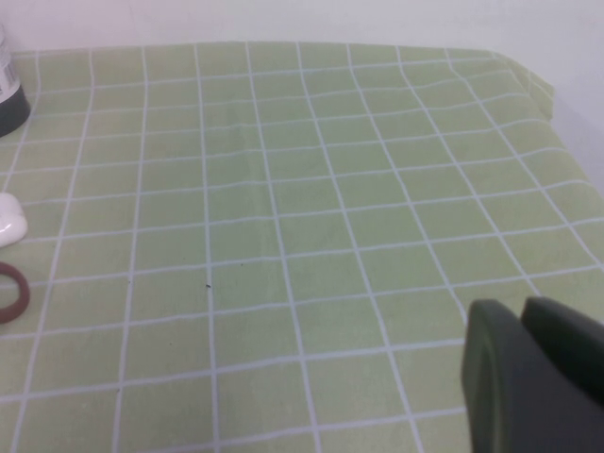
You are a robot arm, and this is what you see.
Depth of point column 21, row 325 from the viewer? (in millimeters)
353 millimetres

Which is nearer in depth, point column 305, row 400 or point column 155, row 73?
point column 305, row 400

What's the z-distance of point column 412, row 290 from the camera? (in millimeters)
396 millimetres

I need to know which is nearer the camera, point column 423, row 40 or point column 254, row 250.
point column 254, row 250

